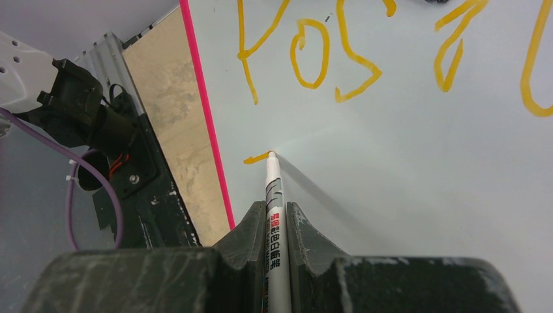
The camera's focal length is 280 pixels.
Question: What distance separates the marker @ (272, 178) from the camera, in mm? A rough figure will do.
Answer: approx. 142 millimetres

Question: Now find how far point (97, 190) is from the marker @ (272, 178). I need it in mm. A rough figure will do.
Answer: approx. 384 millimetres

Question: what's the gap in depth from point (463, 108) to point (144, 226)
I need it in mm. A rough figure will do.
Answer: approx. 249 millimetres

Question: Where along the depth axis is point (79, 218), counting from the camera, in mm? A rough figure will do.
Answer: approx. 412 millimetres

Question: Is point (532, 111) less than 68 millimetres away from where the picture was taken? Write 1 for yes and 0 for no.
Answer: 0

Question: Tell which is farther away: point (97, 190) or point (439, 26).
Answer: point (97, 190)

